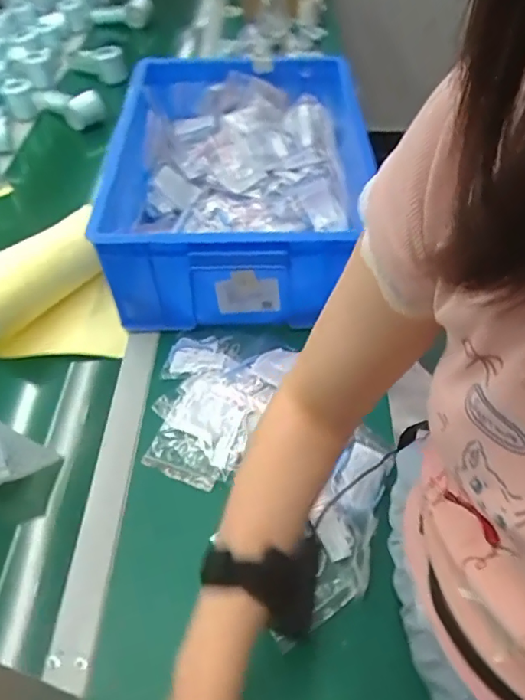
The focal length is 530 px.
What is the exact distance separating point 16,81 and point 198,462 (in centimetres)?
91.6

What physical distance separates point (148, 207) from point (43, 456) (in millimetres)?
416

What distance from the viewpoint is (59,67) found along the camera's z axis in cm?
115.2

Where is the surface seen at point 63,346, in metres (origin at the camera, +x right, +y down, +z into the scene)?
(-0.260, -0.005, 0.693)

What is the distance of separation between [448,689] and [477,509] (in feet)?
0.730

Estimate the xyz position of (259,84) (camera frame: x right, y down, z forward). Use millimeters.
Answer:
(-6, -455, 908)

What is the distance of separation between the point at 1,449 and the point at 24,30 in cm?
108.2

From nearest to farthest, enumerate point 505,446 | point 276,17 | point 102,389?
point 505,446
point 102,389
point 276,17

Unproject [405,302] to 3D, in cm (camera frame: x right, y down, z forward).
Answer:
(7.5, -2.5, 27.6)

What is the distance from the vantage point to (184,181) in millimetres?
840

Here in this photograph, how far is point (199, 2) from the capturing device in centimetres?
213.5

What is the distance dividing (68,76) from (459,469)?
4.051 ft

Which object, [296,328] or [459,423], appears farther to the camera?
[296,328]

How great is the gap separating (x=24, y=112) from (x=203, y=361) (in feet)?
2.634

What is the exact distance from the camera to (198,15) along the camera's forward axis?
2130 millimetres

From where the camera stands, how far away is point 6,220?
957 millimetres

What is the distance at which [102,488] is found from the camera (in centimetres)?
63.2

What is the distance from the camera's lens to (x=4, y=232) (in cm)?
96.6

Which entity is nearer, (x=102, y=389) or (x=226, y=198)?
(x=102, y=389)

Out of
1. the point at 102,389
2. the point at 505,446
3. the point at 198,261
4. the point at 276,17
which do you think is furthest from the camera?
the point at 276,17

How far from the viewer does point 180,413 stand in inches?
24.33

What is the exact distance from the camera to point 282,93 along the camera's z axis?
36.00 inches
